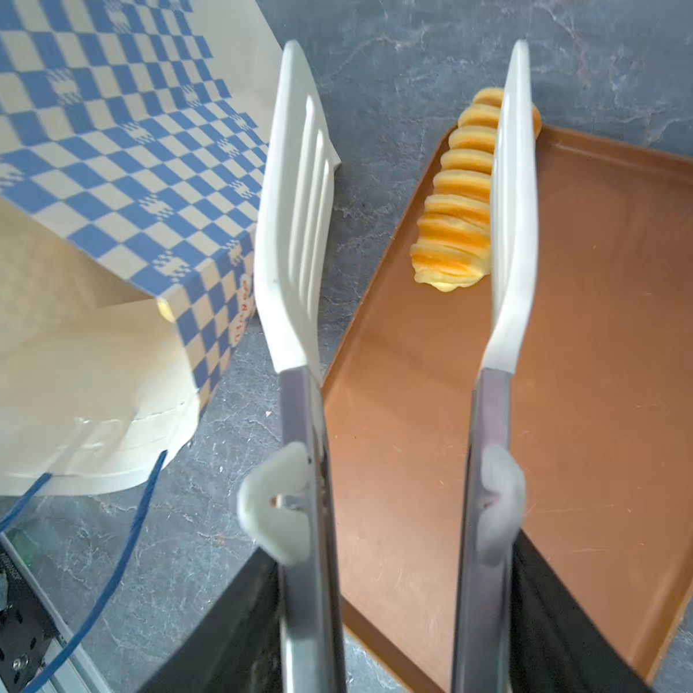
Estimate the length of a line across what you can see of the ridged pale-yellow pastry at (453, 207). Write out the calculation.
Physical size ~ 12.9 cm
Edges: (447, 291), (461, 114)
Size in the image = sqrt((461 - 447)**2 + (291 - 114)**2) = 178 px
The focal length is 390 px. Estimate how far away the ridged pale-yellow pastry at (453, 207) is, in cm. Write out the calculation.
Depth = focal length * physical size / size in the image = 390 * 12.9 / 178 = 28.3 cm
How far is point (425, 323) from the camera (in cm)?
31.3
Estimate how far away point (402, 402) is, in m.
0.308
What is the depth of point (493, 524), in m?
0.072
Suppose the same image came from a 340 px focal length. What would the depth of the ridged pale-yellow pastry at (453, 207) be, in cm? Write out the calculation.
Depth = focal length * physical size / size in the image = 340 * 12.9 / 178 = 24.6 cm
